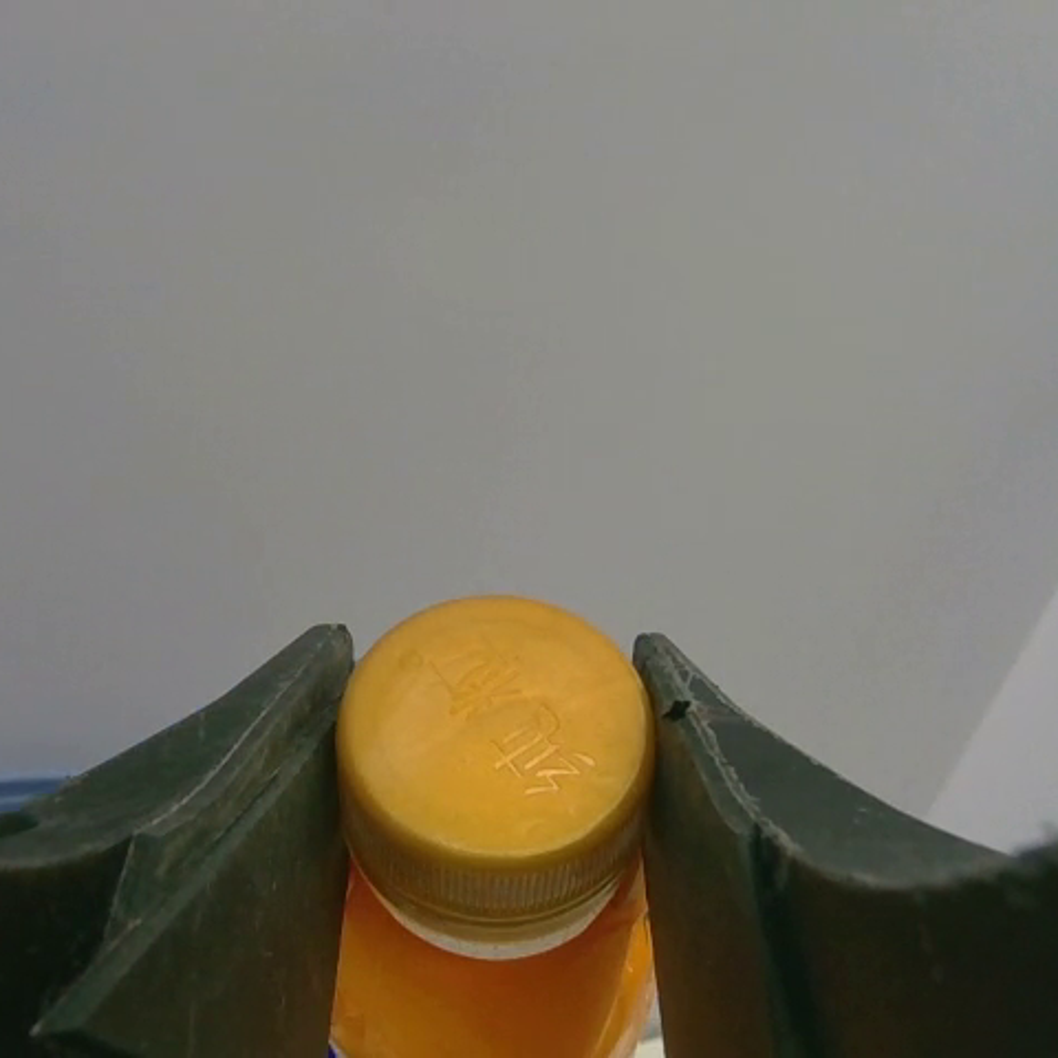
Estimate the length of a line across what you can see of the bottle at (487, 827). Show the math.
Physical size: about 3.3 cm
Edges: (344, 827), (640, 827)
Size in the image = 640 - 344 = 296 px
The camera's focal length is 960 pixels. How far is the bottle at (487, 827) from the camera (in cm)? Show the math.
Depth = focal length * physical size / size in the image = 960 * 3.3 / 296 = 10.7 cm
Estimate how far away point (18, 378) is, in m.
0.330
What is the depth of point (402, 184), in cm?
36.5
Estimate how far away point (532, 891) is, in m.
0.104
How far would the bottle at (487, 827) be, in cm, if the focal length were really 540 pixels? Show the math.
Depth = focal length * physical size / size in the image = 540 * 3.3 / 296 = 6.0 cm
